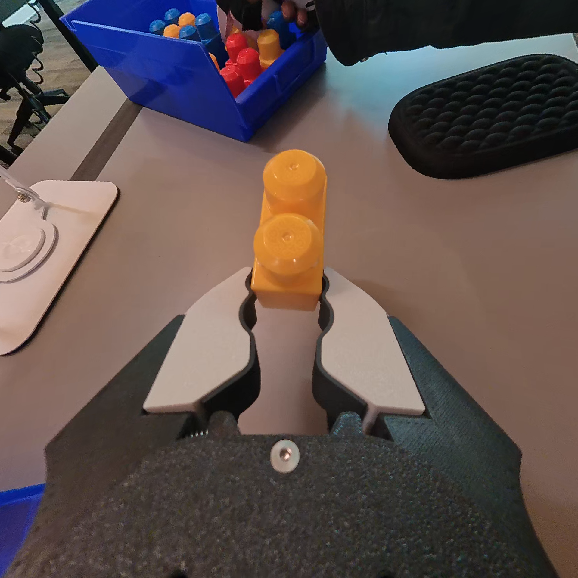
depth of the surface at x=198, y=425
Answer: 6.3 cm.
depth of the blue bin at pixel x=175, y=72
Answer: 26.5 cm.
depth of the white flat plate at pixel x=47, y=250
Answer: 27.9 cm.
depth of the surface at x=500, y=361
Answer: 16.5 cm.
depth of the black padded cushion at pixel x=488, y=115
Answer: 22.9 cm.
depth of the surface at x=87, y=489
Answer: 4.7 cm.
